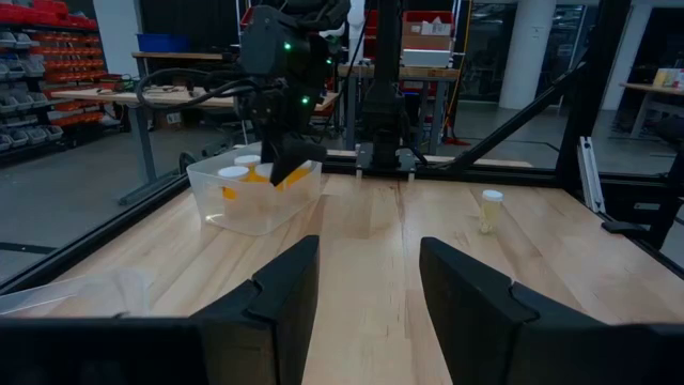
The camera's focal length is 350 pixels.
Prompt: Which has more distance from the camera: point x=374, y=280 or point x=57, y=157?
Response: point x=57, y=157

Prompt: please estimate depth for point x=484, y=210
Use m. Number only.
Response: 0.50

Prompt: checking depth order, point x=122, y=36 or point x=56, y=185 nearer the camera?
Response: point x=56, y=185

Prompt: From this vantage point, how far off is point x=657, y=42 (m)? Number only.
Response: 4.66

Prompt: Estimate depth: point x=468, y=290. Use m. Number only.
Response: 0.07

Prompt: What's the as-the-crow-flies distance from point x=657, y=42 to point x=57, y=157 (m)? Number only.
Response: 7.71

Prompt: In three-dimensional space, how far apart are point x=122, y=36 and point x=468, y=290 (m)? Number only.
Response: 5.60

